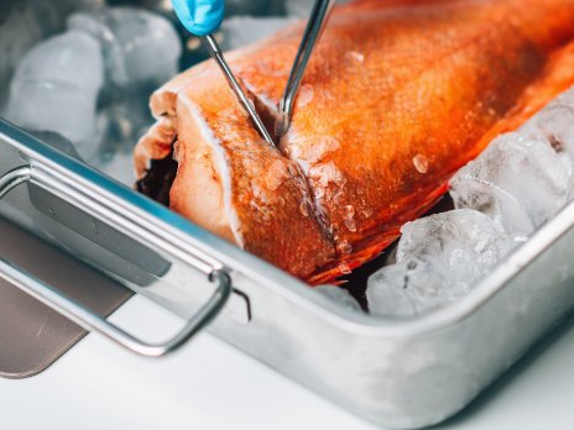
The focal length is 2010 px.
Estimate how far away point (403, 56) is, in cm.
72.1
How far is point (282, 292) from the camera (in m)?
0.607
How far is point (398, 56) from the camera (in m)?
0.720
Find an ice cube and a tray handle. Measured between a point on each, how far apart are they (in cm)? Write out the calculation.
Ice cube: pixel (437, 262), depth ≈ 65.6 cm
Tray handle: pixel (61, 297), depth ≈ 62.2 cm
Gap in the image plane ≈ 12.1 cm
Depth gap = 65.6 - 62.2 = 3.4 cm
Distance = √(gap in the image plane² + depth gap²) = √(12.1² + 3.4²) = 12.6 cm
